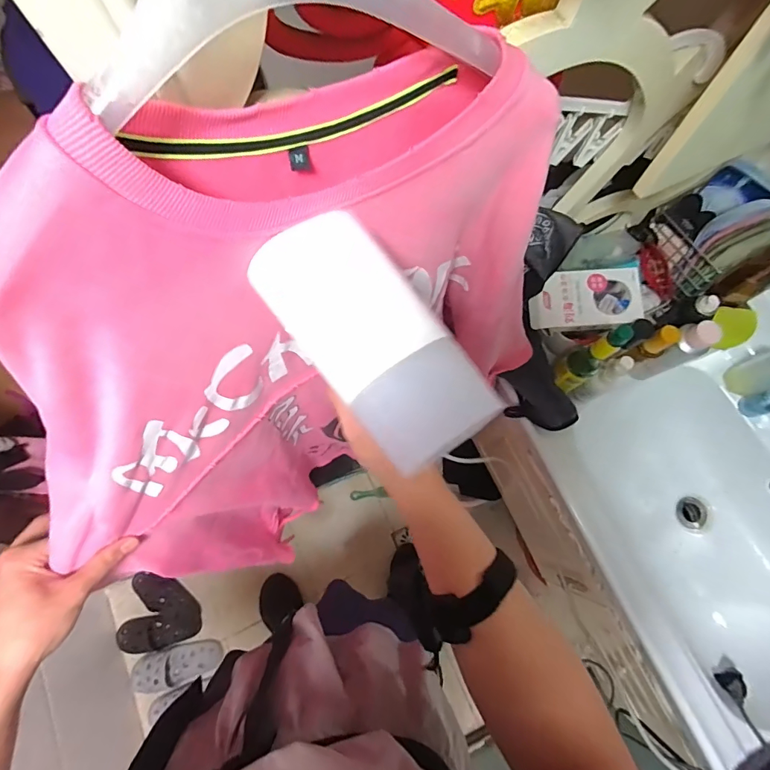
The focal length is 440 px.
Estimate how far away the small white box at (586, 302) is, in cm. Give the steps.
Edges: (529, 305), (643, 297)
Real size across the line of sight: about 16.8 cm
Size in the image = sqrt((643 - 529)^2 + (305 - 297)^2) = 114 px
Depth = focal length * real size / size in the image = 440 * 16.8 / 114 = 64.8 cm
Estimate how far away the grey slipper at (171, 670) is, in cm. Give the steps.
Edges: (130, 680), (223, 650)
Real size across the line of sight: about 29.5 cm
Size in the image = sqrt((223 - 130)^2 + (680 - 650)^2) = 98 px
Depth = focal length * real size / size in the image = 440 * 29.5 / 98 = 132.4 cm
